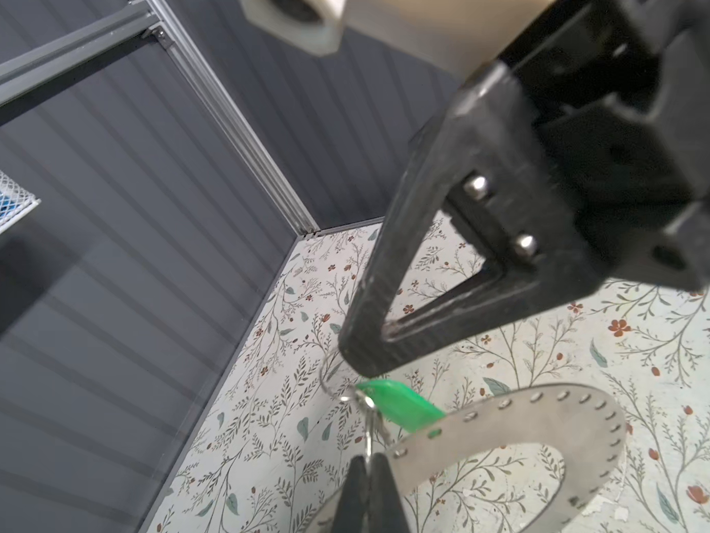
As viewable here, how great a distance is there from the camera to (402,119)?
0.61 metres

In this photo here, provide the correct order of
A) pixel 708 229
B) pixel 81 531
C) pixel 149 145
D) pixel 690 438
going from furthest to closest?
1. pixel 149 145
2. pixel 81 531
3. pixel 690 438
4. pixel 708 229

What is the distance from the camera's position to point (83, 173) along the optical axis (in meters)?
0.50

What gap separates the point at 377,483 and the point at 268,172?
74.9 cm

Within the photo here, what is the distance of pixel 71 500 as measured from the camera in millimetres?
446

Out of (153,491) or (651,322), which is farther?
(153,491)

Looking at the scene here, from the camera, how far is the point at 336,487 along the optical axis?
0.38m

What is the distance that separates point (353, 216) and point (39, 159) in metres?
0.53

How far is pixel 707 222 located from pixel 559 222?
0.03m

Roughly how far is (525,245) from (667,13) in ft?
0.17

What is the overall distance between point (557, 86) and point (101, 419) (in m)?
0.61

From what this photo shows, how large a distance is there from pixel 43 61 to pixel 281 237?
0.46 m

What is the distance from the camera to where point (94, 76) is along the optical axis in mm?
528

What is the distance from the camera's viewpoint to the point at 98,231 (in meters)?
0.51

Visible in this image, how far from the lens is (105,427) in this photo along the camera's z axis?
19.11 inches

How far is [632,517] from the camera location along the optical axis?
9.88 inches

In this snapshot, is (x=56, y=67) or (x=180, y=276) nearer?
(x=56, y=67)

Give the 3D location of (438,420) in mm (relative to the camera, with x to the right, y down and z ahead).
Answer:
(27, 47, 110)

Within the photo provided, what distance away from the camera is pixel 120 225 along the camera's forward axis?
0.53 m

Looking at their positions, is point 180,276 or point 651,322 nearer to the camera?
point 651,322

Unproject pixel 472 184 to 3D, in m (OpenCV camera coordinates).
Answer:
(0.033, -0.021, 0.095)

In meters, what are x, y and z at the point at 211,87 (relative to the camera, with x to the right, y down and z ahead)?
(-0.265, -0.310, 0.663)

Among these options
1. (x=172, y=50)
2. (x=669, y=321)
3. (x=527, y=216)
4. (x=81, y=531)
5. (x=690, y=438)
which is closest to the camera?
(x=527, y=216)
